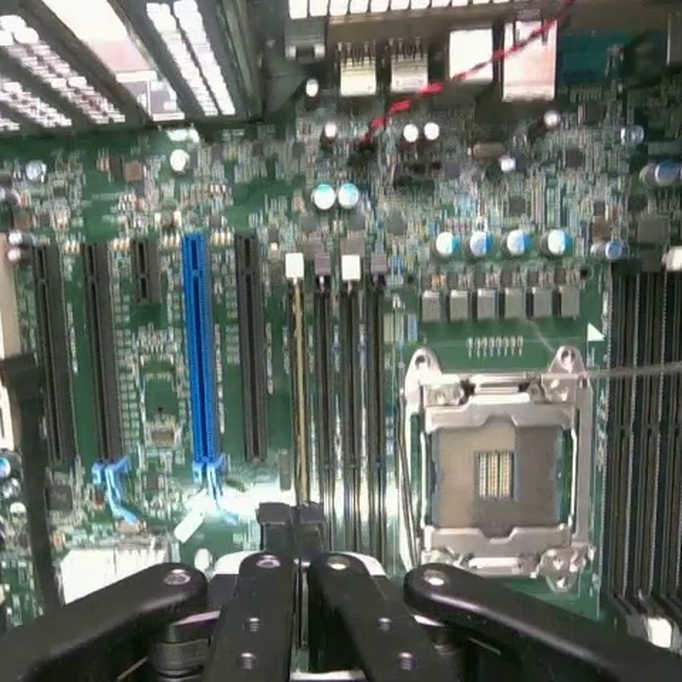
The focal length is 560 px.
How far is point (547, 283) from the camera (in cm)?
21.8
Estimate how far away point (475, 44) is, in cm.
18.5
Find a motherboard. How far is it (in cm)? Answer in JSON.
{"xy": [328, 309], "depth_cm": 22.3}
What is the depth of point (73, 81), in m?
0.168
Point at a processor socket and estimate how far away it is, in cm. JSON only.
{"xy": [499, 441], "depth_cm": 22.5}
